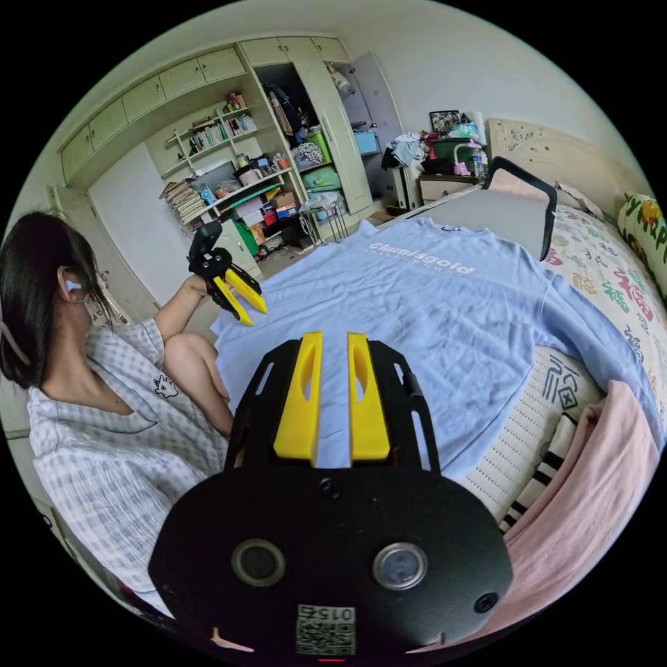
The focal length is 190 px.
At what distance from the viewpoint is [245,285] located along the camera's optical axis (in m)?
0.371

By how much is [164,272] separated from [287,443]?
9.304 feet

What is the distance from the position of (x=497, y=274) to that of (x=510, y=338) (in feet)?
0.543

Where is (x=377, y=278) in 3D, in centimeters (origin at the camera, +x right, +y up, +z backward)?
(8.8, 12.1, -38.9)

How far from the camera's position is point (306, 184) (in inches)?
70.90

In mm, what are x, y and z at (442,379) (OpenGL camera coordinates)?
(130, -51, -212)

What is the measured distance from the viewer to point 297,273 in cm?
52.4

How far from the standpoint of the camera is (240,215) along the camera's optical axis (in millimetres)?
1758

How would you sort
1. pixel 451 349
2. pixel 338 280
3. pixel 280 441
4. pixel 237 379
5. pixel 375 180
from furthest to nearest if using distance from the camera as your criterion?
pixel 375 180, pixel 338 280, pixel 237 379, pixel 451 349, pixel 280 441

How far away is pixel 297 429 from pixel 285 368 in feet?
0.108

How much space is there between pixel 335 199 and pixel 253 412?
1.557m

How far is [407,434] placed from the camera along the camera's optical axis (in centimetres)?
6.2

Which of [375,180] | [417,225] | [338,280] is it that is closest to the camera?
[338,280]

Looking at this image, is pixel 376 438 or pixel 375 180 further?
pixel 375 180

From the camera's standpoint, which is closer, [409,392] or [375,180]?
[409,392]

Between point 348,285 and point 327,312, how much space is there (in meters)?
0.087

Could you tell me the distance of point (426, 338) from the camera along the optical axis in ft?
0.846

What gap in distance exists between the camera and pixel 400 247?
1.504ft

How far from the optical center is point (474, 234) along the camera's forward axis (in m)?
0.403

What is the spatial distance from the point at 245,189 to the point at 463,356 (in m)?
2.284

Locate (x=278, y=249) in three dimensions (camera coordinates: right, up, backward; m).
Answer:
(-0.758, 1.179, -2.396)

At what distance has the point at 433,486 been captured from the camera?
4.2cm

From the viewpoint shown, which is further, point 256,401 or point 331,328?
point 331,328
